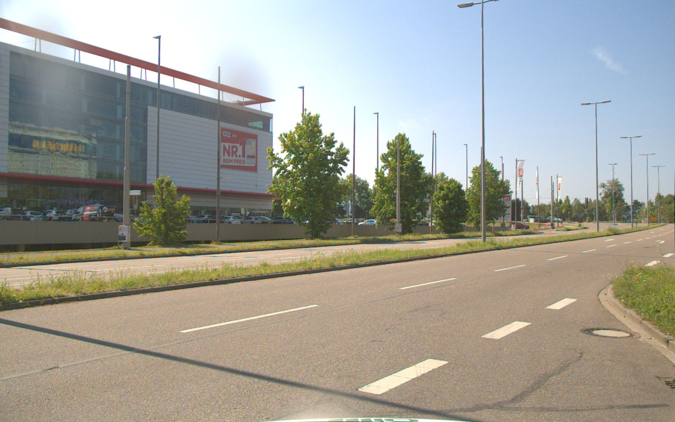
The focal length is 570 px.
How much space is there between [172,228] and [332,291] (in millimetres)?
24602

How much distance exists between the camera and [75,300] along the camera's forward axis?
398 inches

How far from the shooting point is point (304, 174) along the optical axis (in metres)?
46.5

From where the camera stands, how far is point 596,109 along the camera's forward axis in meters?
54.2

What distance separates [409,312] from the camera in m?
9.52

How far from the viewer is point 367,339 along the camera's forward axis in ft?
24.6

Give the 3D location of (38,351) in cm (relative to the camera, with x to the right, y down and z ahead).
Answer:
(-356, 160, 662)

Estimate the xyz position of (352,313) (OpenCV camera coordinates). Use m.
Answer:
(0.15, 1.66, 9.37)

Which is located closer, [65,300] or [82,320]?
[82,320]

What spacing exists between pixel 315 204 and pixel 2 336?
38.6 meters

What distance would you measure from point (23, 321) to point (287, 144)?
127 ft

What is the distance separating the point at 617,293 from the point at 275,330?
7.02m

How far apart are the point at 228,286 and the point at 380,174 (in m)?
50.1

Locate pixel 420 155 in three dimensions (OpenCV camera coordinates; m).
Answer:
(8.00, -5.12, 58.54)

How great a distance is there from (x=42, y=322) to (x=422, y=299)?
6501mm

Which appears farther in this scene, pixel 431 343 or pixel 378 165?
pixel 378 165

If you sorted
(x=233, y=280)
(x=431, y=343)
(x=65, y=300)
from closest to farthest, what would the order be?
(x=431, y=343) < (x=65, y=300) < (x=233, y=280)

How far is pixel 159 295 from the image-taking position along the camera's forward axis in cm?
1123

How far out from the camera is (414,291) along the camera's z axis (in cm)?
1233

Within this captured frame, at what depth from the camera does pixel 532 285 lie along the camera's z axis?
1362 cm

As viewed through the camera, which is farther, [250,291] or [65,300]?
[250,291]

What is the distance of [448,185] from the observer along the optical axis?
2807 inches

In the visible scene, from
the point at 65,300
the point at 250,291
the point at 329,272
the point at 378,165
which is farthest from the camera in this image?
the point at 378,165
